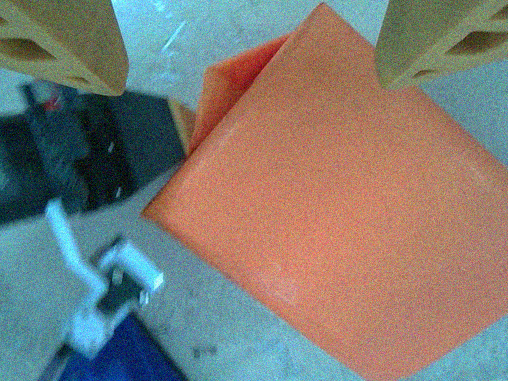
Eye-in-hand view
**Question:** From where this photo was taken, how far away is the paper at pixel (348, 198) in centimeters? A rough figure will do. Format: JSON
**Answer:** {"estimate_cm": 17}

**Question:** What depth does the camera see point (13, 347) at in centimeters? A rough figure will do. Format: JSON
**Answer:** {"estimate_cm": 35}

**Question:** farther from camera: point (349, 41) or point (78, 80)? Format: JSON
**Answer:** {"estimate": "point (349, 41)"}

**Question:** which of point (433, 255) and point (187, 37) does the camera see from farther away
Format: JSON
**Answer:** {"estimate": "point (187, 37)"}

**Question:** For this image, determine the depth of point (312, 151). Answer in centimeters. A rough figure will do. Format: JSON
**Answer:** {"estimate_cm": 17}

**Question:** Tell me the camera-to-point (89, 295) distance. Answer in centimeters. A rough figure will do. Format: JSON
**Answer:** {"estimate_cm": 16}

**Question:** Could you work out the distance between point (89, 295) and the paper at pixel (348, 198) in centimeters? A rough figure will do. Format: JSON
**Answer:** {"estimate_cm": 15}

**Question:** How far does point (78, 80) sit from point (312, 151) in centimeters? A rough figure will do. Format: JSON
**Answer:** {"estimate_cm": 12}

